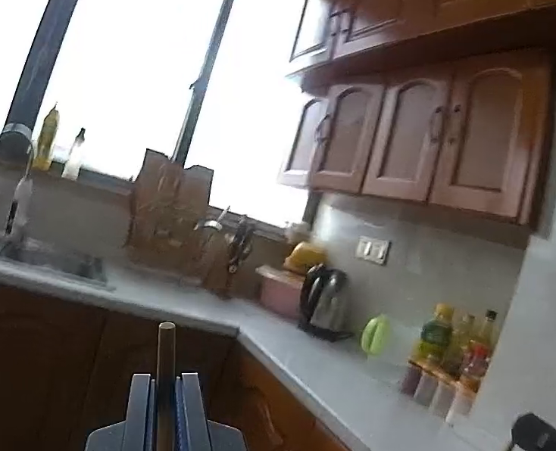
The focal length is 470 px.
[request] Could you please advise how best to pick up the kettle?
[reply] By its handle, keeping it upright.
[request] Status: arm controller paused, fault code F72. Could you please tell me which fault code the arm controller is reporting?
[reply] The arm controller is reporting fault code F72.
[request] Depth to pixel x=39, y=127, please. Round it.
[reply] 5ft
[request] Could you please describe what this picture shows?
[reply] It shows a kitchen corner with wooden cabinets, a pale countertop, a sink beneath bright windows, and various bottles and kitchen items, with a gripper in the foreground.
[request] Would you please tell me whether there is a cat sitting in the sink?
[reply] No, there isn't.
